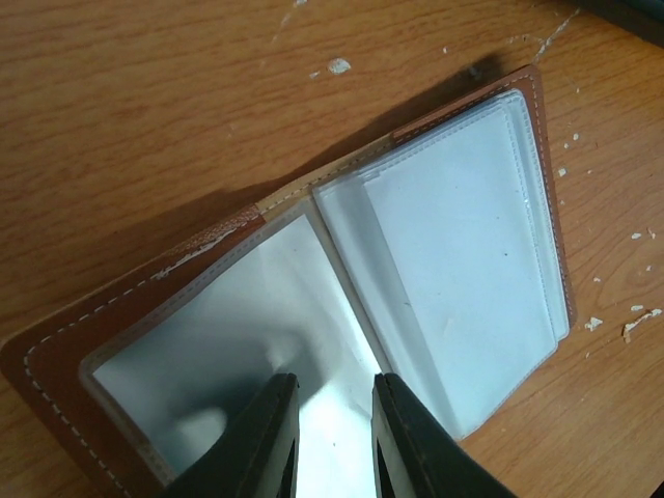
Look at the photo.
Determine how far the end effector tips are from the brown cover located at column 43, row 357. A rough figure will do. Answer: 0.06 m
